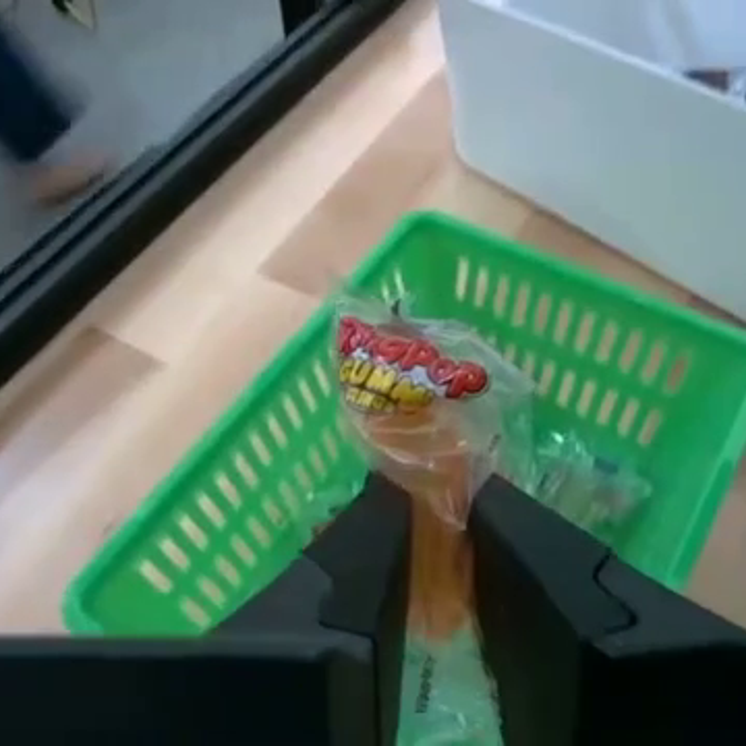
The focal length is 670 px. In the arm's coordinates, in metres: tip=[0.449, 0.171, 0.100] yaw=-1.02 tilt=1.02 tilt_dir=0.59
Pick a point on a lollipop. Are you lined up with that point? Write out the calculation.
Lollipop: pixel (411, 394)
Spot straight below the gripper: (436, 496)
Error right in the picture ≈ -0.003 m
Error up in the picture ≈ 0.005 m
Picture right, in the arm's axes = (cos(yaw), sin(yaw)) = (cos(-1.02), sin(-1.02)) = (0.523, -0.852)
Picture up, in the arm's axes = (-sin(yaw), cos(yaw)) = (0.852, 0.523)
Move = error right × picture right + error up × picture up = -0.003 × (0.523, -0.852) + 0.005 × (0.852, 0.523) = (0.003, 0.005) m
Target = tip + move = (0.449, 0.171) + (0.003, 0.005) = (0.452, 0.176) m
Length of the move = √(0.003² + 0.005²) = 0.006 m
Lined up (within 0.02 m)? 0.006 < 0.02, so yes
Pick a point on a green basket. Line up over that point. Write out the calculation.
Green basket: pixel (226, 543)
Spot straight below the gripper: (436, 496)
Error right in the picture ≈ -0.056 m
Error up in the picture ≈ 0.026 m (measured in the arm's xy plane; from this camera angle, the point appears below the landing spot)
Picture right, in the arm's axes = (cos(yaw), sin(yaw)) = (cos(-1.02), sin(-1.02)) = (0.523, -0.852)
Picture up, in the arm's axes = (-sin(yaw), cos(yaw)) = (0.852, 0.523)
Move = error right × picture right + error up × picture up = -0.056 × (0.523, -0.852) + 0.026 × (0.852, 0.523) = (-0.007, 0.061) m
Target = tip + move = (0.449, 0.171) + (-0.007, 0.061) = (0.442, 0.232) m
Length of the move = √((-0.007)² + 0.061²) = 0.061 m
Lined up to begin with (within 0.02 m)? 0.061 ≥ 0.02, so no
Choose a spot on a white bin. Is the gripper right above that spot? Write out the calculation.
White bin: pixel (680, 175)
Spot straight below the gripper: (436, 496)
Error right in the picture ≈ 0.089 m
Error up in the picture ≈ 0.137 m
Picture right, in the arm's axes = (cos(yaw), sin(yaw)) = (cos(-1.02), sin(-1.02)) = (0.523, -0.852)
Picture up, in the arm's axes = (-sin(yaw), cos(yaw)) = (0.852, 0.523)
Move = error right × picture right + error up × picture up = 0.089 × (0.523, -0.852) + 0.137 × (0.852, 0.523) = (0.163, -0.004) m
Target = tip + move = (0.449, 0.171) + (0.163, -0.004) = (0.612, 0.167) m
Length of the move = √(0.163² + (-0.004)²) = 0.163 m
Lined up (within 0.02 m)? 0.163 ≥ 0.02, so no
